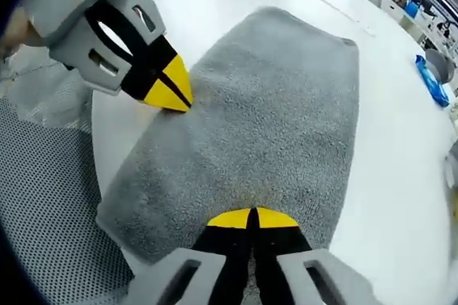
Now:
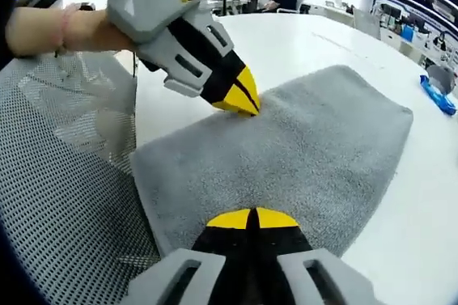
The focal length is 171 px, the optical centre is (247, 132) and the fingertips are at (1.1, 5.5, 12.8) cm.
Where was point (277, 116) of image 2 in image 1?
[218, 97]
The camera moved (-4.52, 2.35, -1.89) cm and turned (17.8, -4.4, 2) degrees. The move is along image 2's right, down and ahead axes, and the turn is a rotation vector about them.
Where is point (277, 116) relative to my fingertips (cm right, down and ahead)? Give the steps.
In image 1: (218, 97)
Lens distortion: small
Without the rotation = (218, 97) rotated by (-17.8, 4.4, -2) degrees = (232, 152)
Parallax in x = 232 - 277 = -45 px
Pixels from centre = 232 - 247 = -15 px
Depth = (focal length * move right - pixels from centre * move ahead) / parallax = (171 * (-4.52) - (-15) * (-1.89)) / (-45) = (-772.92 - 28.35) / (-45) = -801.27 / (-45) = 17.8 cm
Right of the camera = (x - centre x) * depth / focal length = (277 - 247) * 17.8 / 171 = 3.1 cm
Down from the camera = (y - centre y) * depth / focal length = (116 - 132) * 17.8 / 171 = -1.7 cm
Offset = (right, down, depth) - fingertips = (3.1, -1.7, 17.8) - (1.1, 5.5, 12.8) = (2.0, -7.2, 5.0) cm
Between the fingers? no
